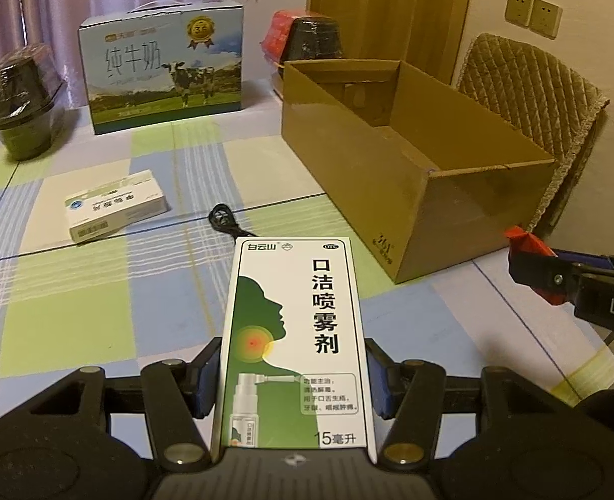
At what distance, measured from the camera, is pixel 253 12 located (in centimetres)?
102.5

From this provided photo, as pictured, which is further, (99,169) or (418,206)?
(99,169)

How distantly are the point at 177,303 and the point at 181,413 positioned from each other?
0.922ft

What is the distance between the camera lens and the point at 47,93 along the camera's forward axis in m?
0.470

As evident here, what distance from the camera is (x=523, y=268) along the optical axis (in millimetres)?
188

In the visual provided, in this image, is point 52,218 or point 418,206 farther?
point 52,218

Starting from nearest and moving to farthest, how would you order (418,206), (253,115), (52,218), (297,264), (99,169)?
(297,264) → (418,206) → (52,218) → (99,169) → (253,115)

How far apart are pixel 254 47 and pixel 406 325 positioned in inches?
41.01

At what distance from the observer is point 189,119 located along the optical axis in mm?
626

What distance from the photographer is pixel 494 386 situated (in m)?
0.081

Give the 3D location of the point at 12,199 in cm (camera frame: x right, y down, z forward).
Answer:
(-43.1, -7.6, 42.5)

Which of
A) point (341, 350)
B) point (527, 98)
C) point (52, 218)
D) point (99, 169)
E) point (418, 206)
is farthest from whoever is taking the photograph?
point (527, 98)

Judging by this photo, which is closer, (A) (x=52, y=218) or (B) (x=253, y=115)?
(A) (x=52, y=218)

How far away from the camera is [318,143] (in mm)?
470

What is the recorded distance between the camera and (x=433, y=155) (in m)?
0.574

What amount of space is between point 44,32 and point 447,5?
1.435m

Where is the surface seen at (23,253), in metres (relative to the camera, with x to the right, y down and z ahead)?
(-0.340, 0.003, 0.359)

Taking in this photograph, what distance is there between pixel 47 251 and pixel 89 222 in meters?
0.068

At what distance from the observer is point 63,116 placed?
0.586 metres

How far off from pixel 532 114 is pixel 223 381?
922mm

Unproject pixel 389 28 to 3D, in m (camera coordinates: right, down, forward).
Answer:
(0.215, -0.566, 0.830)

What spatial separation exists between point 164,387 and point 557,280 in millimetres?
186

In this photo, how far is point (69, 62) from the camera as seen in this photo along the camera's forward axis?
1160 millimetres
